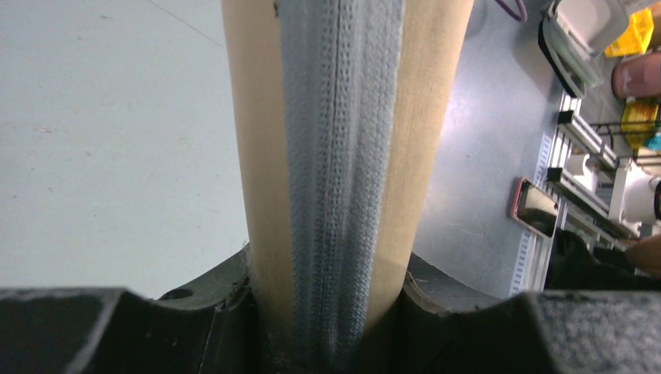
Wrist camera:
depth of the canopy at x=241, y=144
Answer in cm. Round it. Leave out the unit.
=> Canopy not visible.
